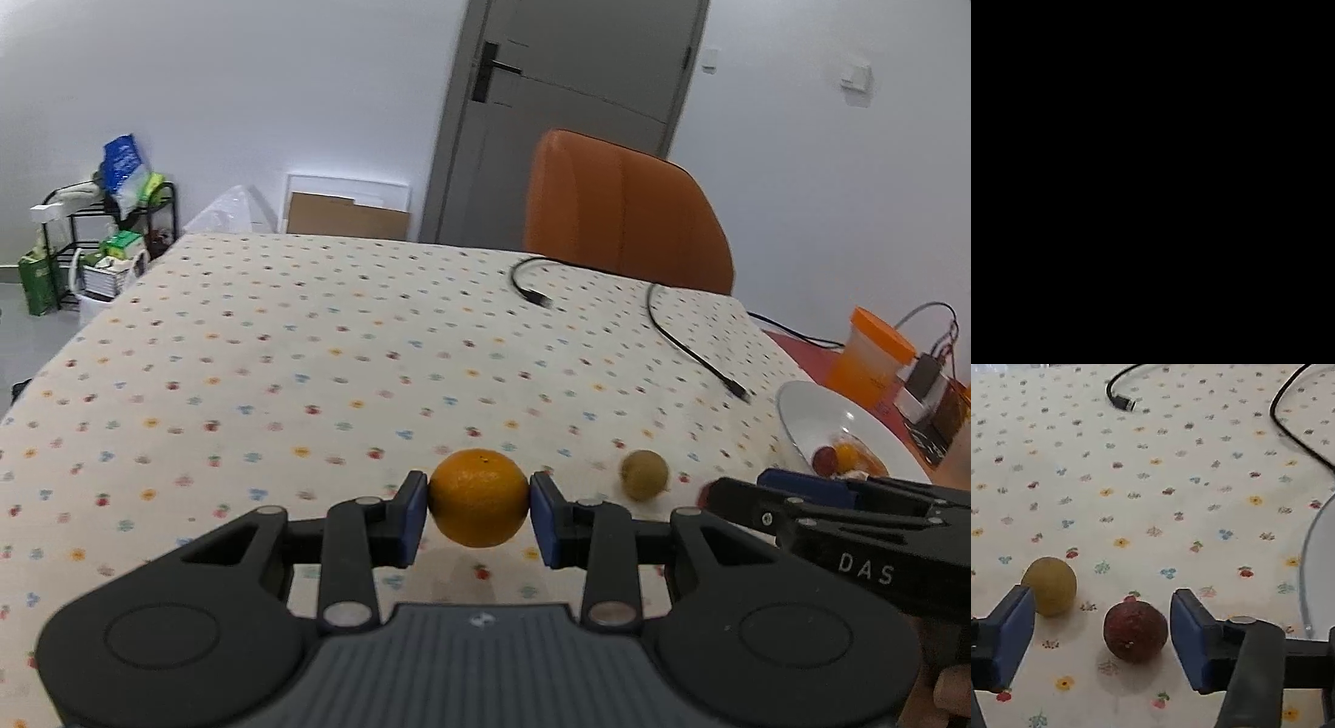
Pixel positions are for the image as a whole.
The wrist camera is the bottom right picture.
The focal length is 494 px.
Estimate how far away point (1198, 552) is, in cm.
23.7
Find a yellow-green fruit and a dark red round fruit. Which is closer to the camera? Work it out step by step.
Yellow-green fruit: pixel (1049, 585), depth ≈ 20.9 cm
Dark red round fruit: pixel (1135, 629), depth ≈ 18.2 cm
Compare the depths: 18.2 < 20.9
Answer: dark red round fruit
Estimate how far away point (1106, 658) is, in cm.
19.2
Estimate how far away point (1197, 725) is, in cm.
16.0
